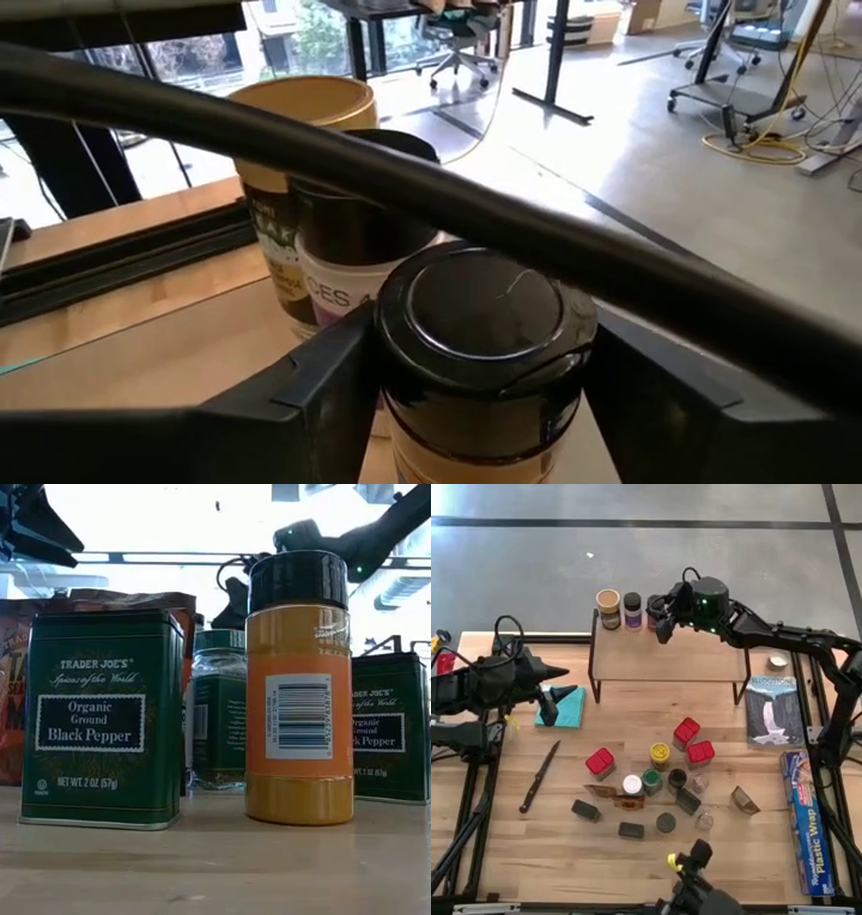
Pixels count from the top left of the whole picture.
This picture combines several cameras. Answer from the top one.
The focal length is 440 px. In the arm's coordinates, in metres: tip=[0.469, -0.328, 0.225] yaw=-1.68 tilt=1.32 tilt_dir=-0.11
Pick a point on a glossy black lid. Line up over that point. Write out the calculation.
Glossy black lid: at (481, 323)
Spot straight below the gripper: (480, 318)
Error right in the image ~ -0.002 m
Error up in the image ~ -0.017 m
Image right, in the arm's axes = (cos(yaw), sin(yaw)) = (cos(-1.68), sin(-1.68)) = (-0.109, -0.994)
Image up, in the arm's axes = (-sin(yaw), cos(yaw)) = (0.994, -0.109)
Move = error right * image right + error up * image up = -0.002 * (-0.109, -0.994) + (-0.017) * (0.994, -0.109) = (-0.017, 0.004) m
New position = tip + move = (0.469, -0.328) + (-0.017, 0.004) = (0.452, -0.324) m
Length of the move = sqrt((-0.017)**2 + 0.004**2) = 0.017 m
Lined up already (within 0.02 m)? 0.017 < 0.02, so yes
